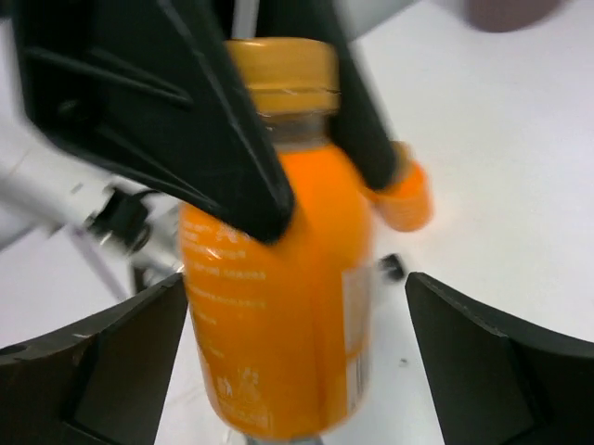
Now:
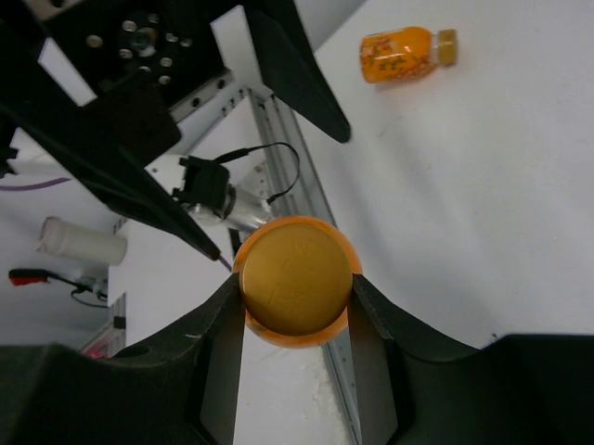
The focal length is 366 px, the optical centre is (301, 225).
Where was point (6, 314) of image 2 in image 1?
out of view
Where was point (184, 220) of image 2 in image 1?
moved
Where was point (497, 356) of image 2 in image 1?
on the gripper
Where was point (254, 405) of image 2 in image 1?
out of view
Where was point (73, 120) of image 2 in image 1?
moved
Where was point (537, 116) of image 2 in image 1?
[429, 184]
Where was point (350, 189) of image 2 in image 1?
hidden
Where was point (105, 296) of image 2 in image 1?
out of view
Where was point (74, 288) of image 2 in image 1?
out of view
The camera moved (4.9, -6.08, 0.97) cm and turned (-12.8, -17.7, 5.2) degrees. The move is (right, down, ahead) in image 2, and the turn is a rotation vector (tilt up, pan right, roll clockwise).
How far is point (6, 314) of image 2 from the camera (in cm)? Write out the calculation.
Same point in image 1: out of view, so can't triangulate
Estimated depth: about 118.9 cm
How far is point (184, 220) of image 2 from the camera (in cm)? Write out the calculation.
Same point in image 1: it moved, so can't triangulate
Estimated depth: about 17.5 cm
